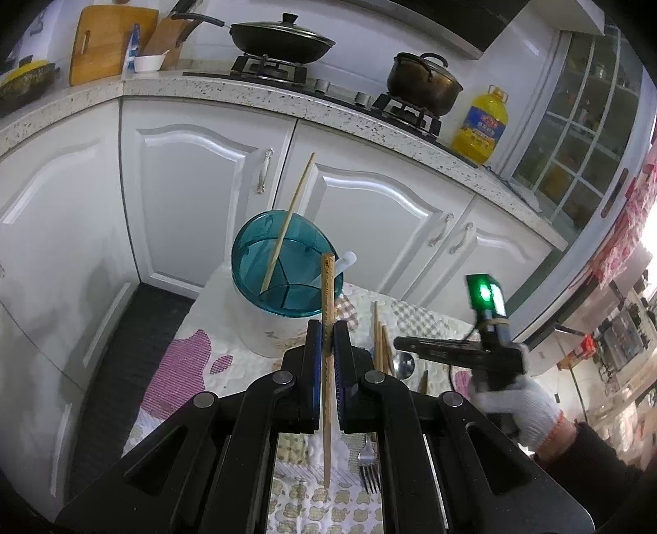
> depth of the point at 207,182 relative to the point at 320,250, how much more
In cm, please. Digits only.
21.9
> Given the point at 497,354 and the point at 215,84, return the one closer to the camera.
point at 497,354
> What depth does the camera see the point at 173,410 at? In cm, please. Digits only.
20.8
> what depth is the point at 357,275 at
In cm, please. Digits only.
70.6
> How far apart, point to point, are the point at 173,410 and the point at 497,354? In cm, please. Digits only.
34.1
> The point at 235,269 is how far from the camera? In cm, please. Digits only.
22.9
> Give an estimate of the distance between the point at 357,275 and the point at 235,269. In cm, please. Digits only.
50.8
